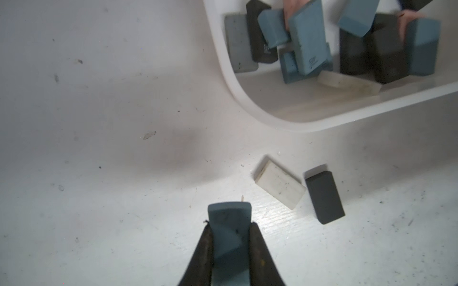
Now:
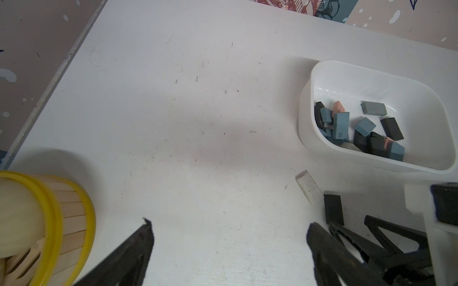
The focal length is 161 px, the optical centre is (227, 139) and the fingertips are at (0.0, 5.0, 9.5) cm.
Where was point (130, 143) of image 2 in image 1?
out of view
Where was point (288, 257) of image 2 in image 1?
out of view
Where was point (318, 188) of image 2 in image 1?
[293, 177]
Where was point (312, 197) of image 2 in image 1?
[288, 200]
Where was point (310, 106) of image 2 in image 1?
[219, 52]
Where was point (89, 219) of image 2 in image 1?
out of view
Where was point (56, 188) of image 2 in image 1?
out of view
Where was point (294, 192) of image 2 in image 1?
[259, 200]
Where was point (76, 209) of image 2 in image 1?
out of view
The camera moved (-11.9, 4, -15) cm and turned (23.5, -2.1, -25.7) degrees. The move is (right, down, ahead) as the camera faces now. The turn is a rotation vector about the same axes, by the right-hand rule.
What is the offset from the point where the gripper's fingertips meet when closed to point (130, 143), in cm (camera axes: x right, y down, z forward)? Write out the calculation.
In image 1: out of view, so can't triangulate
Depth ≈ 27.2 cm
Right of the camera = (x − centre x) × depth ÷ focal length = (130 − 227) × 27.2 ÷ 161 = -16.4 cm
Down from the camera = (y − centre y) × depth ÷ focal length = (143 − 139) × 27.2 ÷ 161 = 0.7 cm
Offset = (right, down, depth) − fingertips = (-16.4, 0.7, 27.2) − (0.0, 5.0, 9.5) = (-16.4, -4.3, 17.7) cm
Would the fingertips close on that exact spot? no
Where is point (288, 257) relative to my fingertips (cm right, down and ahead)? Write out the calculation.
In image 1: out of view, so can't triangulate
Depth ≈ 24.1 cm
Right of the camera ≈ 9.0 cm
Down from the camera ≈ 16.5 cm
Offset = (right, down, depth) − fingertips = (9.0, 16.5, 24.1) − (0.0, 5.0, 9.5) = (9.0, 11.5, 14.6) cm
Would the fingertips close on that exact spot? no
